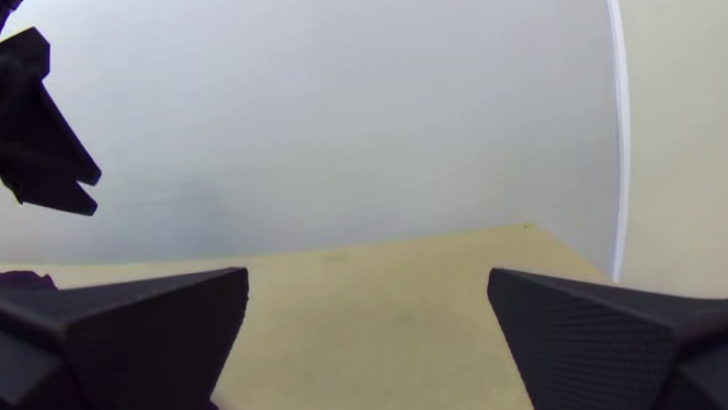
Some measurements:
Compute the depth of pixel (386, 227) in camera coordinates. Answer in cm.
65.5 cm.
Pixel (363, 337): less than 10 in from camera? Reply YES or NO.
NO.
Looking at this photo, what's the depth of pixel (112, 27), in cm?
54.5 cm.
